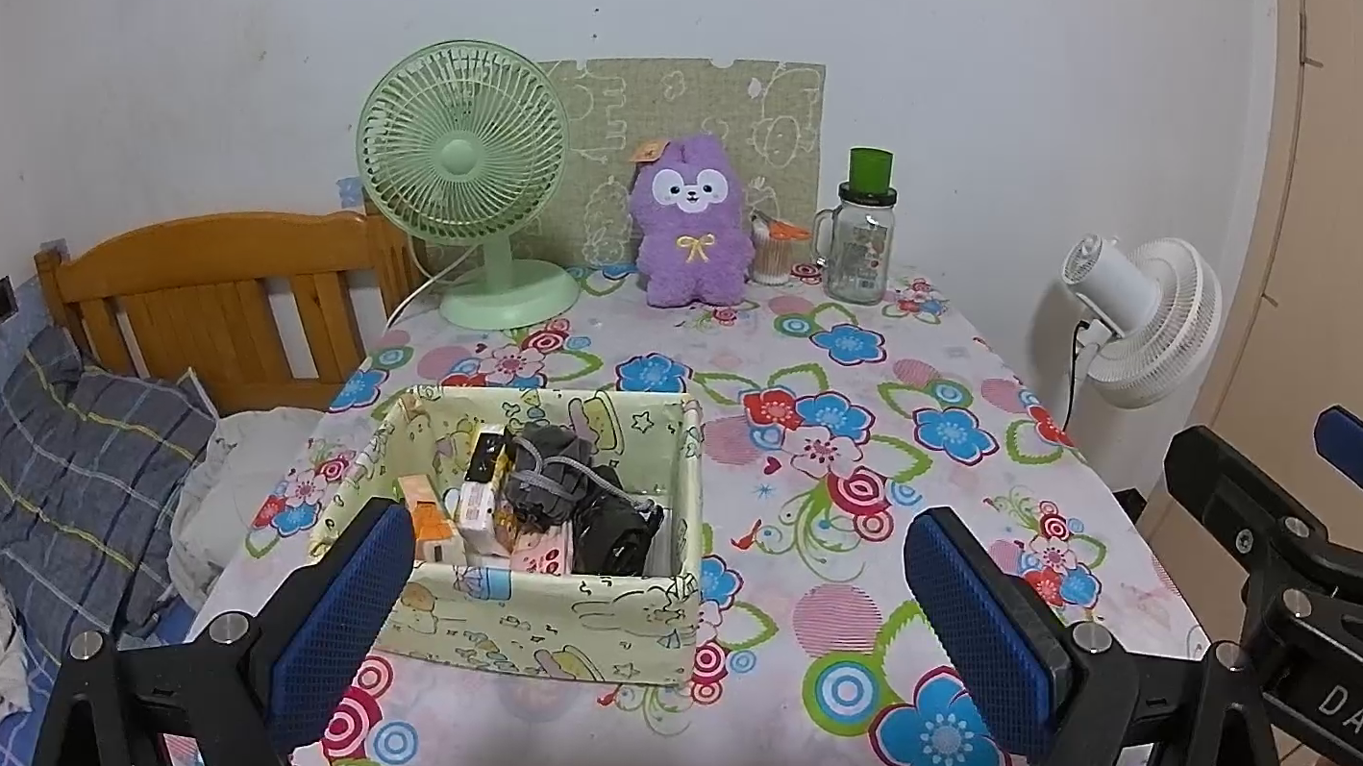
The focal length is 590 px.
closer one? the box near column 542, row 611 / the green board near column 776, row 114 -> The box sits closer.
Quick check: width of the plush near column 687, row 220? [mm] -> Around 125 mm, I'd say.
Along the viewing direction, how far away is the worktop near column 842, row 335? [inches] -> About 25.0 in from the camera.
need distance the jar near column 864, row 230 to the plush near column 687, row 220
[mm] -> I'd say 212 mm.
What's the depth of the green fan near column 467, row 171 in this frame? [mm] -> Depth: 532 mm.
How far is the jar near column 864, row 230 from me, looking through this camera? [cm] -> Roughly 66.6 cm.
